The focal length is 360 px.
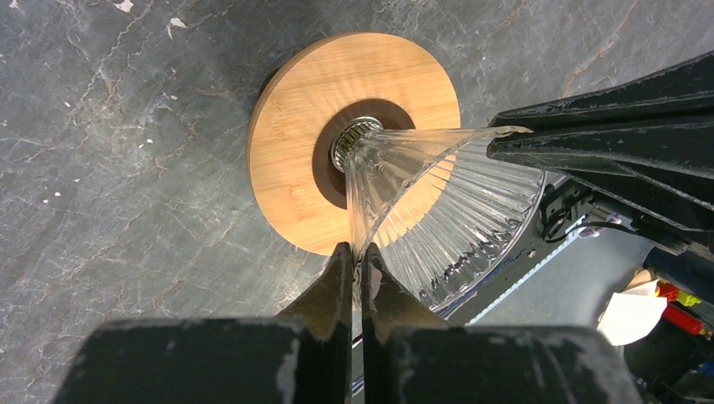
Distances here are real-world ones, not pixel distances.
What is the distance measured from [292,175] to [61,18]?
14.5 cm

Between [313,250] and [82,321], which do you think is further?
[82,321]

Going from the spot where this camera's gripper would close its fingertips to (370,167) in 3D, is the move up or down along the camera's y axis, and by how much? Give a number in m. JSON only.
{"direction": "up", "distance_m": 0.032}

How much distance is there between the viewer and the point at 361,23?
0.828 ft

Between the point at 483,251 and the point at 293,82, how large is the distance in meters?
0.118

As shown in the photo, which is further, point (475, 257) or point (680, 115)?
point (475, 257)

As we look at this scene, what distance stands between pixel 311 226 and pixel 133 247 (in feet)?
0.475

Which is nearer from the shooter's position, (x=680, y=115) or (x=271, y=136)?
(x=680, y=115)

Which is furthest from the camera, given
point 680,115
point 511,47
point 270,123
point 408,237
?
point 511,47

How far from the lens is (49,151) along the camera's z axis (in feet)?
0.674

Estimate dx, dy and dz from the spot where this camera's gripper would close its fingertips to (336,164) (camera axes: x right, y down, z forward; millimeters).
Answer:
(-11, -38, 34)

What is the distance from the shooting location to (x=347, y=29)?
0.820ft

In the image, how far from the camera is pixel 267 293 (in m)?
0.320

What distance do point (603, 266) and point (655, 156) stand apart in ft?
2.032

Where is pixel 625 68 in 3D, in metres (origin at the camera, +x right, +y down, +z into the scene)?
(0.294, -0.151, 0.404)

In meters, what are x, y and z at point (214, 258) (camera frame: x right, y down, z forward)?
(-0.115, 0.043, 0.282)

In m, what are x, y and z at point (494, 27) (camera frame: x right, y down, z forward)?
(0.110, -0.147, 0.303)

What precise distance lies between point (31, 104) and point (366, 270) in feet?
0.691

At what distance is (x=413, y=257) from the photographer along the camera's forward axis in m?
0.191

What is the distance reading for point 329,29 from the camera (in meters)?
0.244

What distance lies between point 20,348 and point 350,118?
0.276 m

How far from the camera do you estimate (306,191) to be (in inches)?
7.18

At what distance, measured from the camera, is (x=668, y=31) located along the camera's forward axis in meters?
0.410

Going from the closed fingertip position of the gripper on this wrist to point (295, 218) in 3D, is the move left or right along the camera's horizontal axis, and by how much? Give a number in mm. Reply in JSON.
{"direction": "left", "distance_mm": 33}

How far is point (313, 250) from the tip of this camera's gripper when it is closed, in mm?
58

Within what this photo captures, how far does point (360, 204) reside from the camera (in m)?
0.139

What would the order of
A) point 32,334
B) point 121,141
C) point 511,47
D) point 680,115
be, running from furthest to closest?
1. point 511,47
2. point 32,334
3. point 121,141
4. point 680,115
